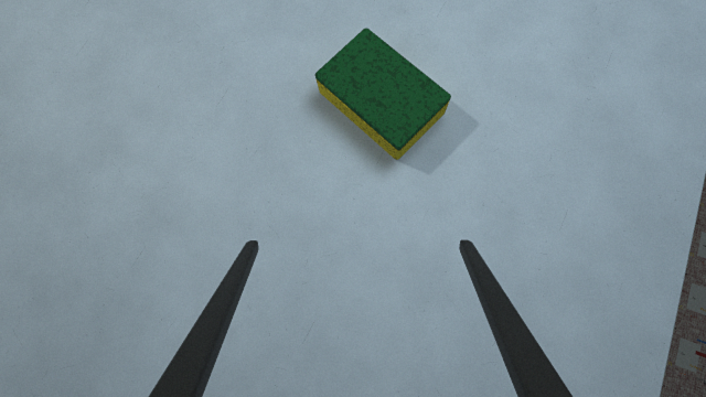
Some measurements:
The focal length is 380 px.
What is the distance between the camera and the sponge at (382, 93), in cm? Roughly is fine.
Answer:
34 centimetres.
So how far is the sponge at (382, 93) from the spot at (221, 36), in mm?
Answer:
193 millimetres.
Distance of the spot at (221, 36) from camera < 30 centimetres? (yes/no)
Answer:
No.
